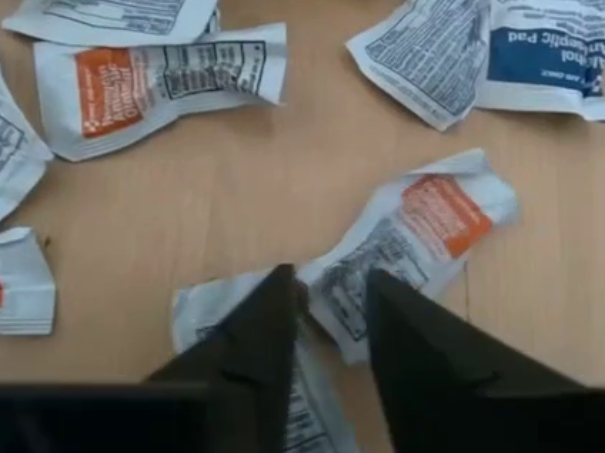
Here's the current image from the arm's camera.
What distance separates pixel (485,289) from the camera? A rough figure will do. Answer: Approx. 119 mm.
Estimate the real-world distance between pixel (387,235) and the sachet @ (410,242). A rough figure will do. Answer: Approx. 6 mm.
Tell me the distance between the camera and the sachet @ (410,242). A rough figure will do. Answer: Approx. 112 mm.
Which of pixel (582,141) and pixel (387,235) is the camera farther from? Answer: Pixel (582,141).
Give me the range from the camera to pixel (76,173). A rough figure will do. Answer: Approx. 106 mm.
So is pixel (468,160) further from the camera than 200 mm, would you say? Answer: No.
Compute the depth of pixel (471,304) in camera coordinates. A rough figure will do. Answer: Approx. 117 mm.
